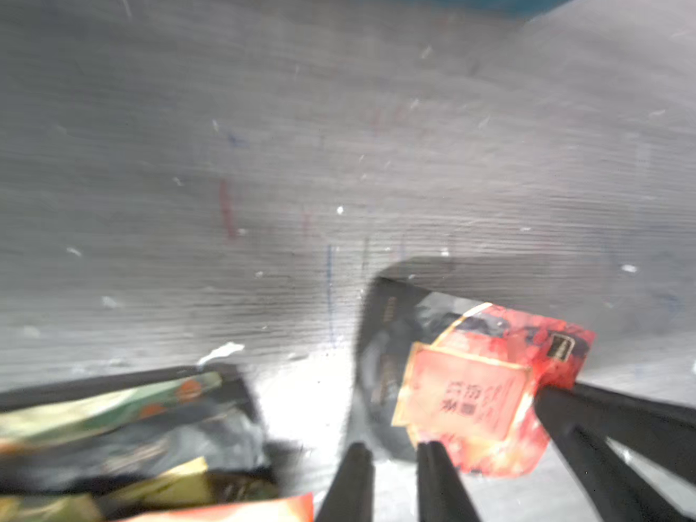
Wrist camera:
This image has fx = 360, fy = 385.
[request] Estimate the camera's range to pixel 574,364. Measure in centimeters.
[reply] It's 12.7 cm away.
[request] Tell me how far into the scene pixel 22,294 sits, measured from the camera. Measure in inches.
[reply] 4.6 in, roughly.
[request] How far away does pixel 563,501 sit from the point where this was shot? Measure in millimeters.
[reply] 194 mm.
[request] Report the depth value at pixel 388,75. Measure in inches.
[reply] 5.4 in from the camera.
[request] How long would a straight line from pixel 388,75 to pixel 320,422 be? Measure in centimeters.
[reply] Approximately 13.2 cm.
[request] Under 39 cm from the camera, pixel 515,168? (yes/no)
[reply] yes
